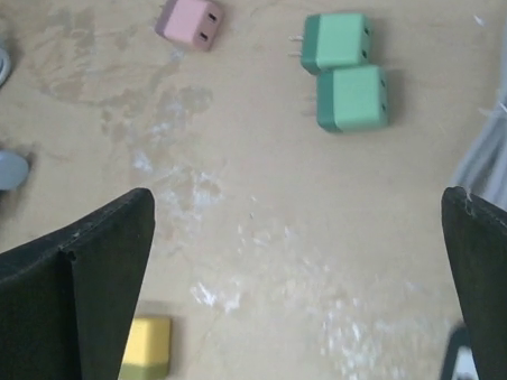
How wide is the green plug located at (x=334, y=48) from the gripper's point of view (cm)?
A grasp on the green plug located at (x=334, y=48) requires a jaw opening of about 4.9 centimetres.
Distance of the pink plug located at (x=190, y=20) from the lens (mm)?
The pink plug located at (x=190, y=20) is at a depth of 409 millimetres.
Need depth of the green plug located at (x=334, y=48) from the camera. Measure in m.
The distance from the camera to the green plug located at (x=334, y=48) is 0.344 metres.
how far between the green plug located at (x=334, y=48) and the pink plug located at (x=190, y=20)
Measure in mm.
The distance separating the green plug located at (x=334, y=48) and the pink plug located at (x=190, y=20) is roughly 139 millimetres.
